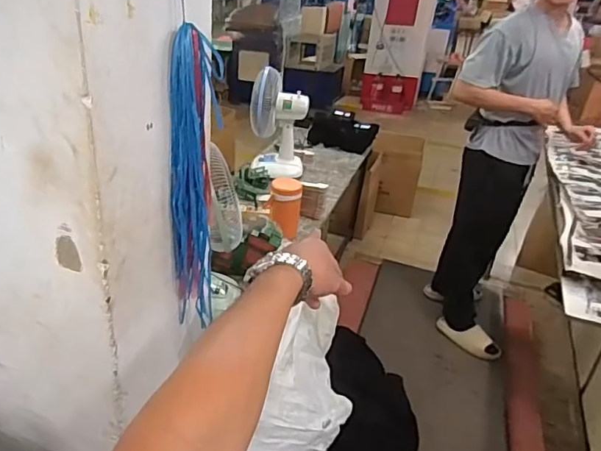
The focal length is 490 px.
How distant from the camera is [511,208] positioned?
2.320 metres

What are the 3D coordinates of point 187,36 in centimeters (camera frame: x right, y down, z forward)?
(-21.9, -35.7, 88.3)

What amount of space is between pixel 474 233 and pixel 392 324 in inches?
23.83

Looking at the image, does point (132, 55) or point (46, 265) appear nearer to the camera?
point (132, 55)

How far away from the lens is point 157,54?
86.0 centimetres

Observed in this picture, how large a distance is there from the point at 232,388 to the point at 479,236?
2155mm

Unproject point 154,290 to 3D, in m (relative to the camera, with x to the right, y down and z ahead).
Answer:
(-0.334, 0.143, 1.057)

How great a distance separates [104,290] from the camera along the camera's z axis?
0.871m

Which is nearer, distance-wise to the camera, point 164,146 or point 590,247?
point 164,146

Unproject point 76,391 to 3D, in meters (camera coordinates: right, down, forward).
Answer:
(-0.496, 0.363, 1.017)

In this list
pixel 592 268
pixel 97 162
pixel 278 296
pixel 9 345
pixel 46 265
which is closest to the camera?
pixel 278 296

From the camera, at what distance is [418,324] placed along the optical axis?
8.834 ft

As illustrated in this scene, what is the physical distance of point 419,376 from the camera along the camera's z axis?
2362mm

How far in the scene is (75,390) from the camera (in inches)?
40.09

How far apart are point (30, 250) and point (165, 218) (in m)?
0.288

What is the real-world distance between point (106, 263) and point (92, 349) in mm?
231

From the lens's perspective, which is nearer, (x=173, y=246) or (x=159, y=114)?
(x=159, y=114)

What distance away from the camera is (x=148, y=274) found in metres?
1.015

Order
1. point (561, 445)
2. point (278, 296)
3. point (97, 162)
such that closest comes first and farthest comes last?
1. point (278, 296)
2. point (97, 162)
3. point (561, 445)

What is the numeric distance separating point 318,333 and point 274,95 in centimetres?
133.1

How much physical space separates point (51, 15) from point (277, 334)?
550 mm

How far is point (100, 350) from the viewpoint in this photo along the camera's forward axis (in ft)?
3.129

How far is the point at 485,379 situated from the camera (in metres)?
2.361
